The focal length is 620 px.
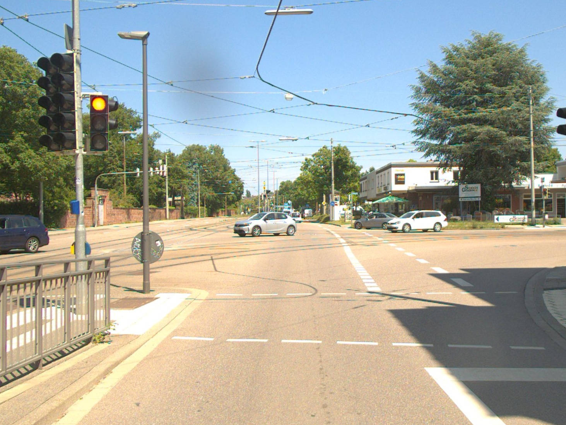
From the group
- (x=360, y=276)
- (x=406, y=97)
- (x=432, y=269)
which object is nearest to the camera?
(x=360, y=276)

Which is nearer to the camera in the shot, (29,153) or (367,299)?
(367,299)

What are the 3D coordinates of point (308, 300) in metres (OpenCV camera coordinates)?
(0.45, 1.46, 10.92)

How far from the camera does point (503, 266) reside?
16.5m

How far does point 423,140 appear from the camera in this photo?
66.5m

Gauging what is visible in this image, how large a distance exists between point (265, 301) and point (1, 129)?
4496cm

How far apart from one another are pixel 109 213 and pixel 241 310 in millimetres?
65537

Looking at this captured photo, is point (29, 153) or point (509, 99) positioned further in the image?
point (509, 99)

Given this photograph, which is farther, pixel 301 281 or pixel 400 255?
pixel 400 255

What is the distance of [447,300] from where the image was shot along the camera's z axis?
1076 centimetres

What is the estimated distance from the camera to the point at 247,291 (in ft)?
40.4

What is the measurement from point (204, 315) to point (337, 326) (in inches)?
84.9

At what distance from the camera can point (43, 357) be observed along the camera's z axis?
19.2 feet

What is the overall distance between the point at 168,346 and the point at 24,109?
48.7 m

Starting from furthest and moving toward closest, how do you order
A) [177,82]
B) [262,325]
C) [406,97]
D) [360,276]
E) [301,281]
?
1. [406,97]
2. [177,82]
3. [360,276]
4. [301,281]
5. [262,325]

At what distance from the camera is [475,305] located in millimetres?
10153

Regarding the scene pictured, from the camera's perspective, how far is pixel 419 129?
65.4 metres

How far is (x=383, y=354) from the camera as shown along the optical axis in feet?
23.0

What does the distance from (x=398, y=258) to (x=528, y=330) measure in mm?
11412

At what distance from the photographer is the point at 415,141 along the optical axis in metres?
63.6

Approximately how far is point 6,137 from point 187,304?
44944 mm

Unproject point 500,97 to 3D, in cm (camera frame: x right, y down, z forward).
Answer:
(2131, -1069, 6023)

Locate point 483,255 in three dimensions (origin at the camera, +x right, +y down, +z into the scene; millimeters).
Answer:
(6789, 1368, 20804)
